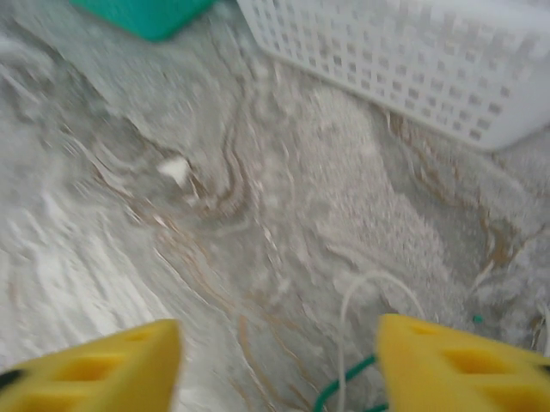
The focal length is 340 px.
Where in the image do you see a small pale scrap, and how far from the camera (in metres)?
(174, 168), 0.220 metres

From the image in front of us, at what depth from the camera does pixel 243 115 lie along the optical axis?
0.24 metres

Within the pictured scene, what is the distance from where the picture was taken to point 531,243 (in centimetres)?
18.5

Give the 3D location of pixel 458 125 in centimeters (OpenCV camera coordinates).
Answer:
(10.9, -4.8, 19.9)

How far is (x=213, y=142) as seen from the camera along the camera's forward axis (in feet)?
0.75

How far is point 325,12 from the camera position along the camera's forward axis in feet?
0.59

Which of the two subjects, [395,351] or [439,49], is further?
[439,49]

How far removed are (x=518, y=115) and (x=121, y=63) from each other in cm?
28.0

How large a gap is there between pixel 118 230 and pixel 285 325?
11.4 centimetres

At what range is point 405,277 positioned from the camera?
0.18 metres

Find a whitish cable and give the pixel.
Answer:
(350,288)

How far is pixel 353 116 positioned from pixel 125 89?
0.17m

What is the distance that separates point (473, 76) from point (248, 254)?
14.4 cm

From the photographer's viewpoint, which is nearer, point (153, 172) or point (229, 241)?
point (229, 241)

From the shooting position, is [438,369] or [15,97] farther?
[15,97]

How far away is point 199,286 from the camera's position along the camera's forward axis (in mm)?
182

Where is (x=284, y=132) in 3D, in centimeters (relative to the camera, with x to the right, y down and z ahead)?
(0.5, -5.1, 23.1)

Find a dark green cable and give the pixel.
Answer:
(329, 392)

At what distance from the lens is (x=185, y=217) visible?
0.20 meters

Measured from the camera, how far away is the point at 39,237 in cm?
20.0
